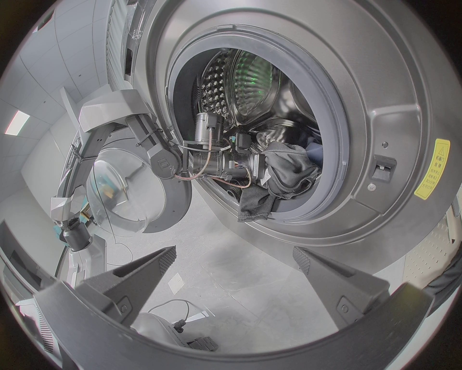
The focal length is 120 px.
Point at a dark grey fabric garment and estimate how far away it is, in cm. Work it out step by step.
Pixel: (255, 204)
Opposite edges: (255, 220), (259, 186)
Apparent span = √((259 − 255)² + (220 − 186)²) = 34 px
True span ≈ 7.3 cm
Distance = focal length × true span ÷ apparent span = 120 × 7.3 ÷ 34 = 25.8 cm
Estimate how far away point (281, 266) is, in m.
0.411
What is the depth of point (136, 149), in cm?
27.6
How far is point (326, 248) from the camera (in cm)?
17.0
